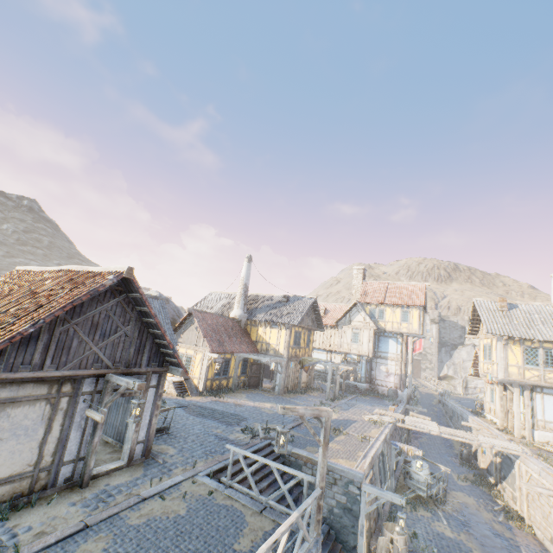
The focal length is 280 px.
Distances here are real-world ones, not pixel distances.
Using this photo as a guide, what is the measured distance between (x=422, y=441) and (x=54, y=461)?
29.7m

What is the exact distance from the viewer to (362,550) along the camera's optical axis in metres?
10.1

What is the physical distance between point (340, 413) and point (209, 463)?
1260cm

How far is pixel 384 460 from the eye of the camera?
15742mm

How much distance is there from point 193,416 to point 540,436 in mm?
22572

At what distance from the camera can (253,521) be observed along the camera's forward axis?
7164 mm

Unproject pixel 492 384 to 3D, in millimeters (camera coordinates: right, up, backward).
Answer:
(19833, -9976, -25438)

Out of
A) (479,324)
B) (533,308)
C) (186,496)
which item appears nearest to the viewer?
(186,496)

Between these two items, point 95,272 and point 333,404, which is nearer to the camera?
point 95,272

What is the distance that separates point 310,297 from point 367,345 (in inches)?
375

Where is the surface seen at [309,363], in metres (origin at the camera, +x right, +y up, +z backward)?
(3.05, -7.97, -25.38)

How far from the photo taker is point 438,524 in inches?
543

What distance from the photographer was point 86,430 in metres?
7.83

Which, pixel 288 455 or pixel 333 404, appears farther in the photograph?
pixel 333 404

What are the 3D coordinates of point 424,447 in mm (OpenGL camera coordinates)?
(13474, -15516, -25141)

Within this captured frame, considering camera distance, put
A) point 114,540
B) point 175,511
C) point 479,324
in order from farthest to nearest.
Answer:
1. point 479,324
2. point 175,511
3. point 114,540

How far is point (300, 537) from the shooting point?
6004mm

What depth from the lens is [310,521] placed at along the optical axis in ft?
21.8

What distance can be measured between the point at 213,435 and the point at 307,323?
51.6 ft

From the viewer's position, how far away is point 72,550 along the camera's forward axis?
5.54 meters

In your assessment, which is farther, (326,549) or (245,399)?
(245,399)

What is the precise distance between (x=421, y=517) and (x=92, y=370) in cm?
1725

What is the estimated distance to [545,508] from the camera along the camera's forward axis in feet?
44.8
